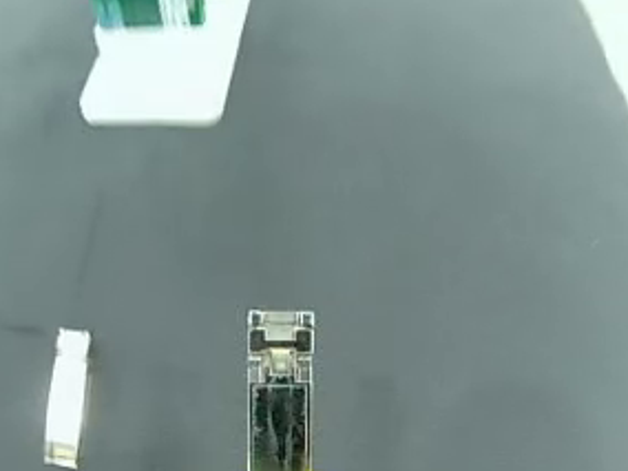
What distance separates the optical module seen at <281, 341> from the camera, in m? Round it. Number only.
0.10
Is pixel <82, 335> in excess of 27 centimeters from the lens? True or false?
false
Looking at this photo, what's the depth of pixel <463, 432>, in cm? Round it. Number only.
18
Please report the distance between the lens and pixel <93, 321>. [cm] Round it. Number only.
19
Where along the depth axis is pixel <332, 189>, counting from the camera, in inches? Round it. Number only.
9
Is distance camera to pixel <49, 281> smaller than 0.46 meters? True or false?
true
